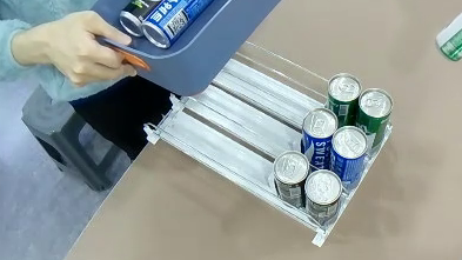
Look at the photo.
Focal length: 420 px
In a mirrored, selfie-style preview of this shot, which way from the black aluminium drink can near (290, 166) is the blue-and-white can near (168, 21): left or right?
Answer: right
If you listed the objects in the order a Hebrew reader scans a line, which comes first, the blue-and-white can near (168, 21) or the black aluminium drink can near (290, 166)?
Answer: the black aluminium drink can
